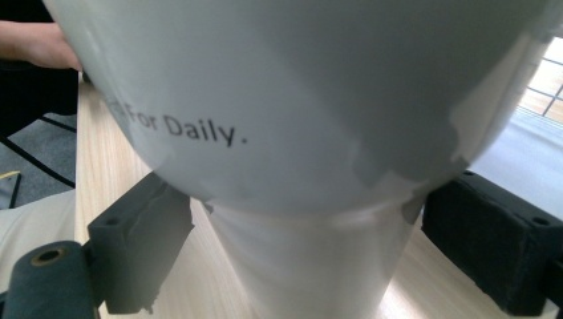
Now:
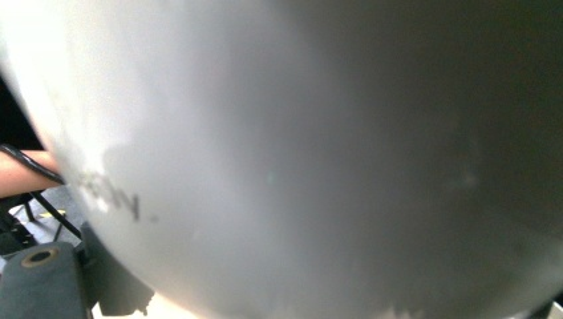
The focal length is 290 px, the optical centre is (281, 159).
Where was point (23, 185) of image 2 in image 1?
out of view
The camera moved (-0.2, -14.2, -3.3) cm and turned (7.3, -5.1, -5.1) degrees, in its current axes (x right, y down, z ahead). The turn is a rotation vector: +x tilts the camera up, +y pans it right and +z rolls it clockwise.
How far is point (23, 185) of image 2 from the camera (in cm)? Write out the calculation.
In image 1: out of view, so can't triangulate
Estimated depth ≈ 41.7 cm
